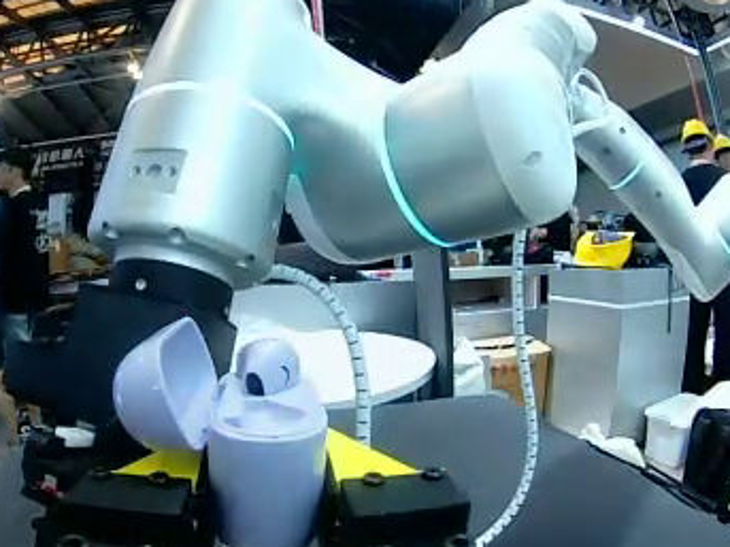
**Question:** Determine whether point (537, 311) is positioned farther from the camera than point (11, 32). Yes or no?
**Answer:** No

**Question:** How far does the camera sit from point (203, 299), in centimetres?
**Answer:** About 18 cm

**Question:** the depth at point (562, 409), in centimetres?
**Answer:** About 224 cm

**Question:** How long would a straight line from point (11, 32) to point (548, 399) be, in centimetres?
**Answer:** About 670 cm

